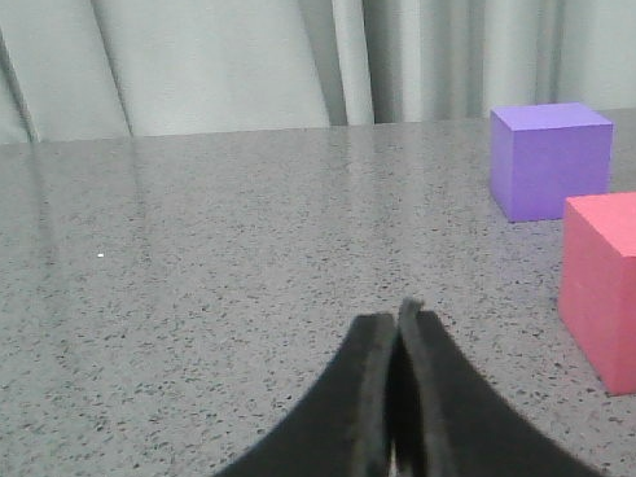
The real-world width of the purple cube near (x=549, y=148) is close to 3.0 in.
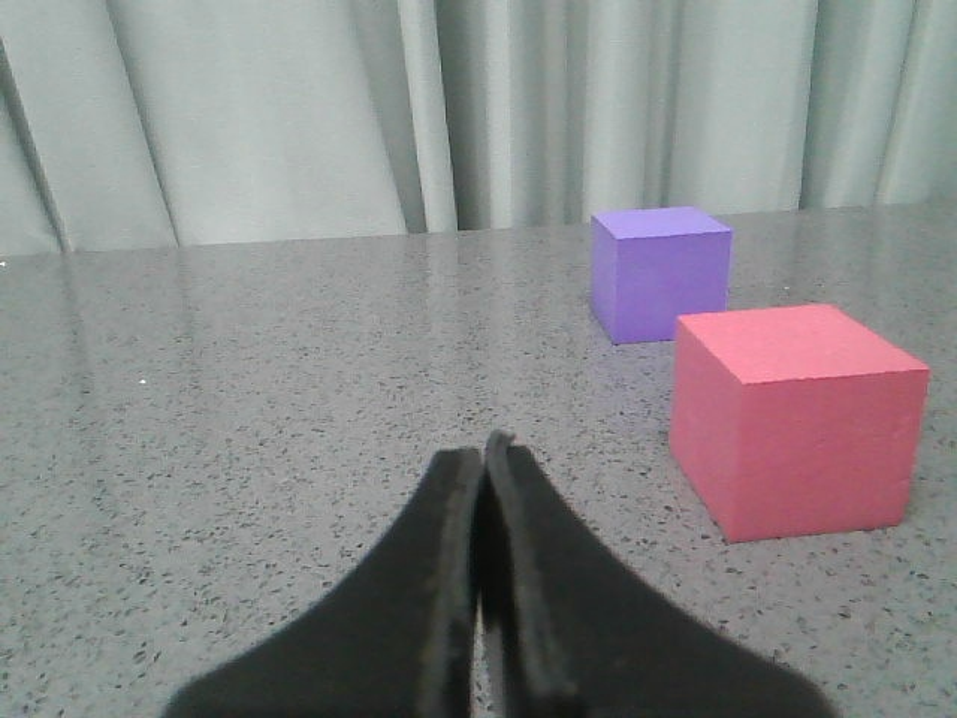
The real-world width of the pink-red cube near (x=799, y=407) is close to 3.3 in.
